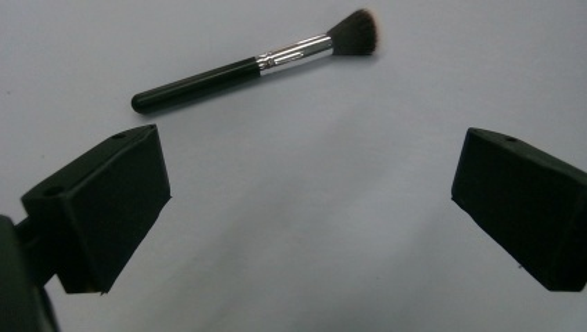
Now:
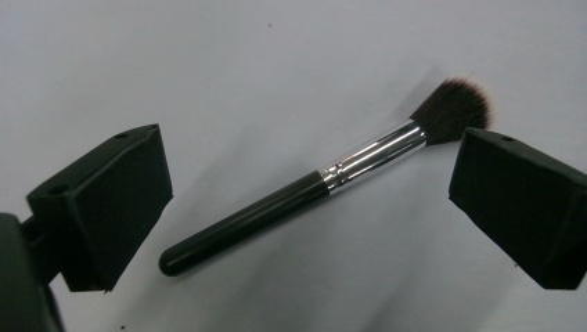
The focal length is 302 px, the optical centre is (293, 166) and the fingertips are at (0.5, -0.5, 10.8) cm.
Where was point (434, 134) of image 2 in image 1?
[341, 49]
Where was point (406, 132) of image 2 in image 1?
[320, 39]
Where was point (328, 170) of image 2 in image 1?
[261, 56]
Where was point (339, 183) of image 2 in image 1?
[267, 66]
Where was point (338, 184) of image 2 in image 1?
[267, 67]
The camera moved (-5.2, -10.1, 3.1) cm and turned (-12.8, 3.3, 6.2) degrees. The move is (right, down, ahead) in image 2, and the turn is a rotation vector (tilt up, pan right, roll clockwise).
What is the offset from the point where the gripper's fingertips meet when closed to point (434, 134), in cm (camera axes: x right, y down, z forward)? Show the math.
Same point in image 1: (341, 49)
Lens distortion: small
With the camera's turn undone = (341, 49) rotated by (12.8, -3.3, -6.2) degrees = (310, -41)
Disparity in y = -41 − 134 = -175 px
Pixels from centre = -41 − 166 = -207 px
Depth = (focal length × move down − pixels from centre × move ahead) / disparity = (302 × (-10.1) − (-207) × 3.1) / (-175) = (-3050.2 − (-641.7)) / (-175) = -2408.5 / (-175) = 13.8 cm
Right of the camera = (x − centre x) × depth / focal length = (434 − 293) × 13.8 / 302 = 6.4 cm
Down from the camera = (y − centre y) × depth / focal length = (134 − 166) × 13.8 / 302 = -1.5 cm
From the fingertips = (right, down, depth) − fingertips = (6.4, -1.5, 13.8) − (0.5, -0.5, 10.8) = (5.9, -1.0, 3.0) cm
Would closing now pinch that exact spot? no
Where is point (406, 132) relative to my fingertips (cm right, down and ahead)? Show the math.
Same point in image 1: (320, 39)
Lens distortion: small
With the camera's turn undone = (320, 39) rotated by (12.8, -3.3, -6.2) degrees = (285, -51)
Disparity in y = -51 − 132 = -183 px
Pixels from centre = -51 − 166 = -217 px
Depth = (focal length × move down − pixels from centre × move ahead) / disparity = (302 × (-10.1) − (-217) × 3.1) / (-183) = (-3050.2 − (-672.7)) / (-183) = -2377.5 / (-183) = 13.0 cm
Right of the camera = (x − centre x) × depth / focal length = (406 − 293) × 13.0 / 302 = 4.9 cm
Down from the camera = (y − centre y) × depth / focal length = (132 − 166) × 13.0 / 302 = -1.5 cm
From the fingertips = (right, down, depth) − fingertips = (4.9, -1.5, 13.0) − (0.5, -0.5, 10.8) = (4.4, -1.0, 2.2) cm
Would closing now pinch that exact spot? no
